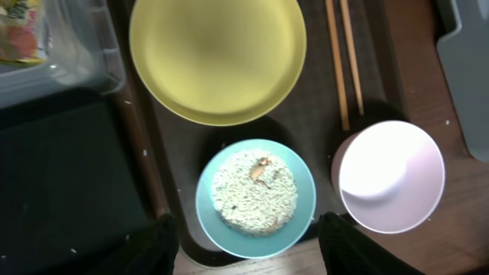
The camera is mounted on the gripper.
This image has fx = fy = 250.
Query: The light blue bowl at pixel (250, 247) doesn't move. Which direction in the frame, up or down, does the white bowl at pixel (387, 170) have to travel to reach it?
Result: down
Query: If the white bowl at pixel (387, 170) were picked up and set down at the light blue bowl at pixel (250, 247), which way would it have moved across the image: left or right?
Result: left
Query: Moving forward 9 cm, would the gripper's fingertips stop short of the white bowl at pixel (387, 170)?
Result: yep
